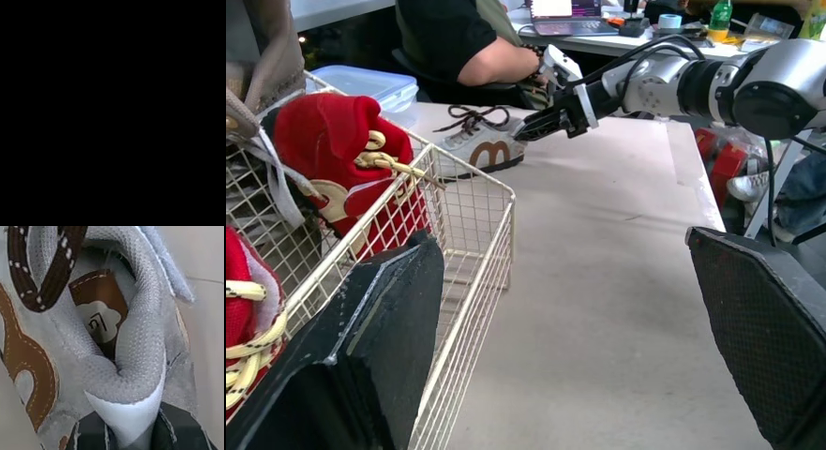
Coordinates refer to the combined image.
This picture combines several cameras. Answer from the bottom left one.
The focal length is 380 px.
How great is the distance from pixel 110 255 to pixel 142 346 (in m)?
0.04

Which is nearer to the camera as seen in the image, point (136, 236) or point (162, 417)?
point (162, 417)

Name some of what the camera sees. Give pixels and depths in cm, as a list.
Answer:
- grey shoe (78, 320): 11.2 cm

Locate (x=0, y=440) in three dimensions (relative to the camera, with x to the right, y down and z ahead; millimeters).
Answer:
(-41, 37, 134)

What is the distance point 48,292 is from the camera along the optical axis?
0.10m

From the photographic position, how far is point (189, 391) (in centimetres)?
12.8

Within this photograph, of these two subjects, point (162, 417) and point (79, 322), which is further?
point (79, 322)

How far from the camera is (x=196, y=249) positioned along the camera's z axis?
0.22 m

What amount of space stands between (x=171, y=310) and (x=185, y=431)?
4.6 centimetres

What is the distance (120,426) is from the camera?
8.1 centimetres

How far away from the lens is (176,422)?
0.263 feet

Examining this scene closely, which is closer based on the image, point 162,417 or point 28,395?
point 162,417

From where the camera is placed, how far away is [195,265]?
0.21 meters

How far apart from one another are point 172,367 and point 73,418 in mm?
34

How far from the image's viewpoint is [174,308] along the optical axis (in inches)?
4.62

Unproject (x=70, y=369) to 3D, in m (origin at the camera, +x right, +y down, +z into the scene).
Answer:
(-0.012, 0.009, 0.105)

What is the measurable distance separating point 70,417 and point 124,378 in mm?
30

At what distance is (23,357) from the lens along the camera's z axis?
12.8 cm
